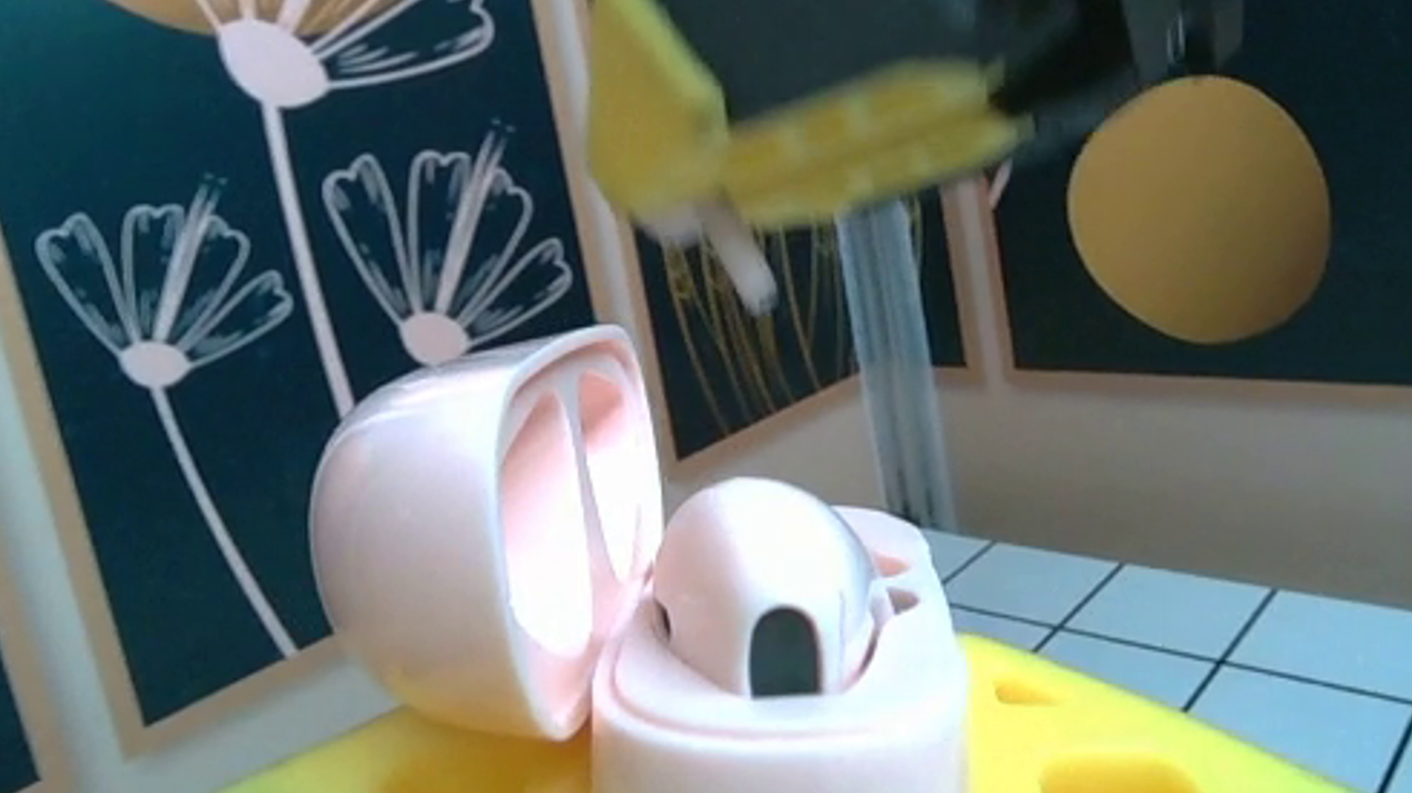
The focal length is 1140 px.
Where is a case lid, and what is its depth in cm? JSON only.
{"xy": [484, 507], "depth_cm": 6.1}
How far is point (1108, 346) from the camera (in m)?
0.820
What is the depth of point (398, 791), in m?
0.066
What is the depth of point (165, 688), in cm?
53.6
